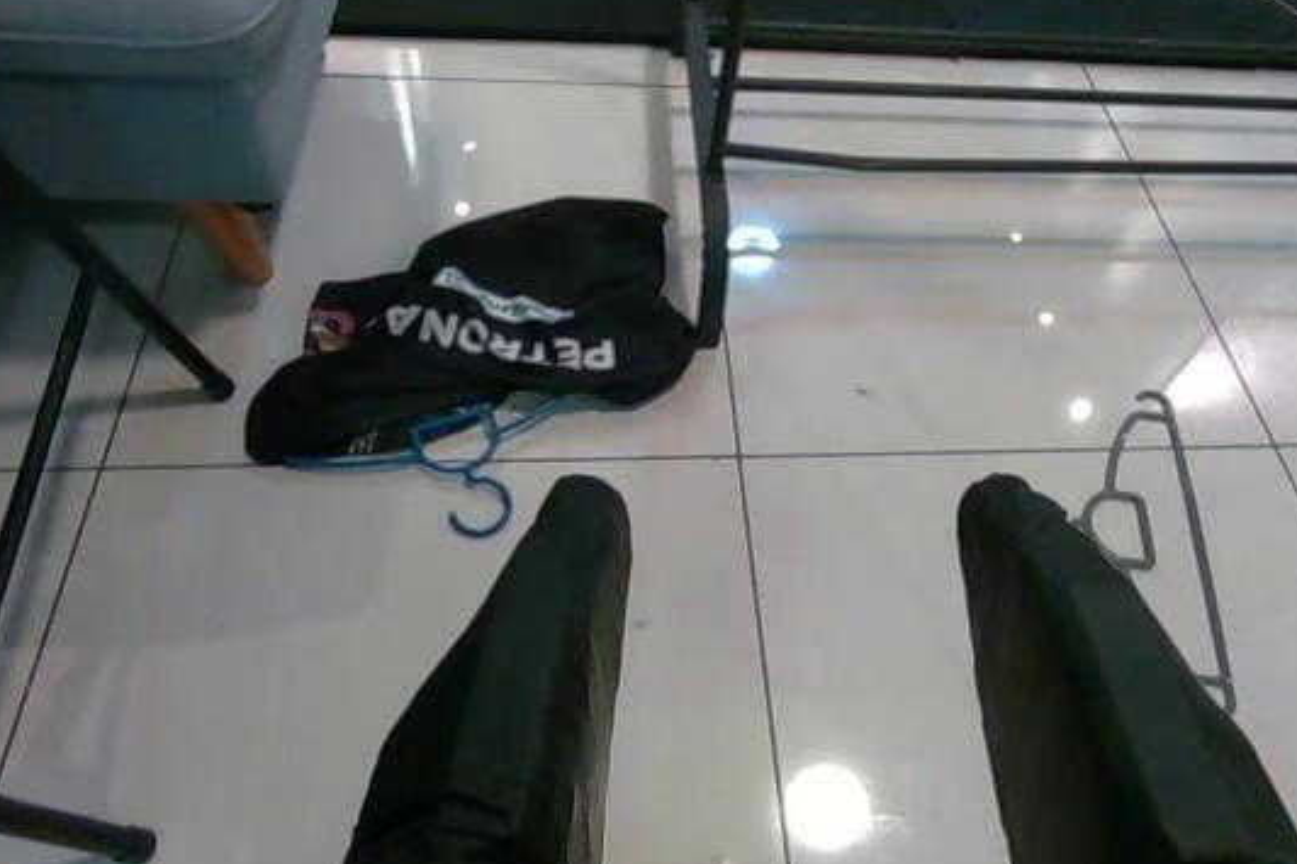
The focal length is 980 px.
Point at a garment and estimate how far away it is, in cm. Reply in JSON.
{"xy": [534, 298], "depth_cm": 90.8}
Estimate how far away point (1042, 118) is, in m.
1.204
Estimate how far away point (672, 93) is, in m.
1.148
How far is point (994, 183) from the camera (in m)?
1.128
